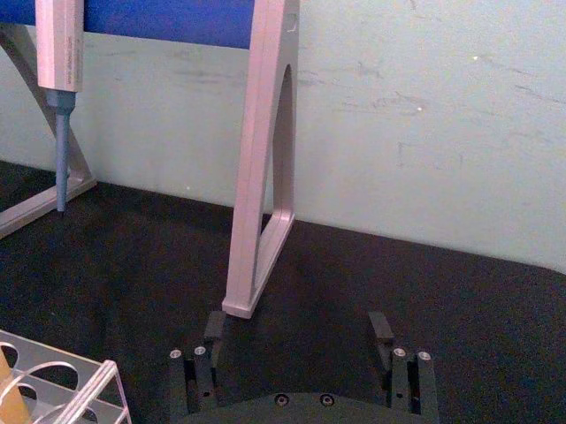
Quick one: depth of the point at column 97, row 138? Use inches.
18.3
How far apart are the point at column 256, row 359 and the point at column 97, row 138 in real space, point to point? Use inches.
14.6
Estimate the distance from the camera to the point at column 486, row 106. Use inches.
13.1
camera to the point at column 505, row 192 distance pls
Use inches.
14.4
